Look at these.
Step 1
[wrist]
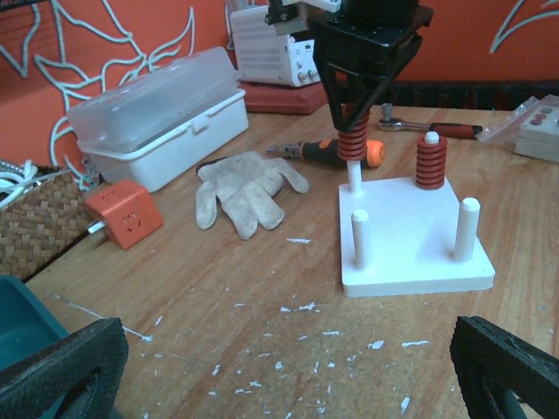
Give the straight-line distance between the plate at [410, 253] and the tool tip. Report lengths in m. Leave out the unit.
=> 0.230
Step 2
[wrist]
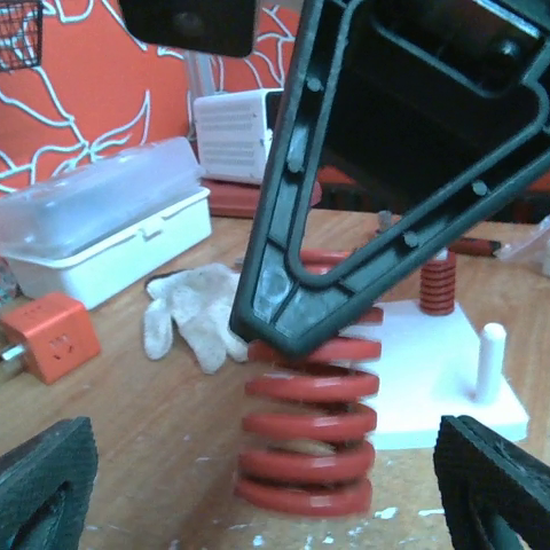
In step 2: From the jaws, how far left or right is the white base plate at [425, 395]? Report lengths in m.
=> right by 0.111
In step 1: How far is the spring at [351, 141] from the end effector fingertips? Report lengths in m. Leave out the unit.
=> 0.270
